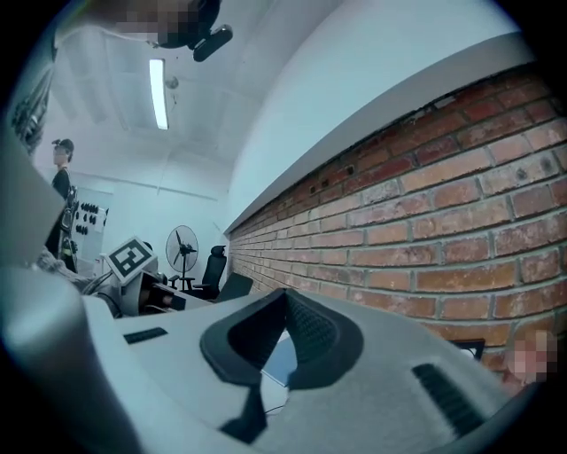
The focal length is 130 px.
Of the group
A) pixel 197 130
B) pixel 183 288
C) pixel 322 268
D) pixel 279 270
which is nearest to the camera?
pixel 322 268

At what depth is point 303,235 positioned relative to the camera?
59.7cm

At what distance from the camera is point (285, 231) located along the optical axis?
739 mm

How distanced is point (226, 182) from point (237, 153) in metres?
0.69

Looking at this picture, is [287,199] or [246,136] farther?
[246,136]

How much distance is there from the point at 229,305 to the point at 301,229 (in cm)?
55.2

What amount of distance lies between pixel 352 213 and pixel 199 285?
1735mm

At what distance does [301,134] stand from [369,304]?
2.023ft

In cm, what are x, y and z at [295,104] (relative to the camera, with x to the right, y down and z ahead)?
(6.0, -63.5, 56.4)

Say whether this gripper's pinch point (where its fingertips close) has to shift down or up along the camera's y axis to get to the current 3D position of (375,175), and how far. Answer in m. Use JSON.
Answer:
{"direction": "up", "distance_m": 0.198}

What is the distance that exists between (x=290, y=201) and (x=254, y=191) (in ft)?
0.99

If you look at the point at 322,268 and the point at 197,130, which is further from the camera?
the point at 197,130

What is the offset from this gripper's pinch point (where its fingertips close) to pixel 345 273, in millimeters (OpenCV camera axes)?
(198, 101, 271)

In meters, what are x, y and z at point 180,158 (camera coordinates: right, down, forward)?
(-2.294, -1.451, 2.325)

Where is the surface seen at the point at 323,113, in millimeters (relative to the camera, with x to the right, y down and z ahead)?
(131, -364, 357)

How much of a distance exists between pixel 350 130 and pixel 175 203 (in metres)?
3.02

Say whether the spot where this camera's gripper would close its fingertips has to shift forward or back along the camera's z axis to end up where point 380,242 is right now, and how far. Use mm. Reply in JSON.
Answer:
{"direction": "forward", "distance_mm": 197}

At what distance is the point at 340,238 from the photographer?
42.1 cm

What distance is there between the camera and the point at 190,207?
235.8 centimetres

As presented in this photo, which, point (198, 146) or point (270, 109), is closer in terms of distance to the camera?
point (270, 109)

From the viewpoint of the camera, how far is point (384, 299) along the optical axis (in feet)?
0.85

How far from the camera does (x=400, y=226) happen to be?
10.43 inches

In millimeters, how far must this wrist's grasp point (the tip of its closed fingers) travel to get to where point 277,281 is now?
673

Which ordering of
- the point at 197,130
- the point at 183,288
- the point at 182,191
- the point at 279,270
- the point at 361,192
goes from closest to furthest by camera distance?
the point at 361,192 < the point at 279,270 < the point at 183,288 < the point at 197,130 < the point at 182,191

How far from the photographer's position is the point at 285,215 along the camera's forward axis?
0.77 metres

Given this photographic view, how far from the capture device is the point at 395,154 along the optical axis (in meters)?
0.28

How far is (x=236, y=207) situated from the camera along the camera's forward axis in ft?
4.71
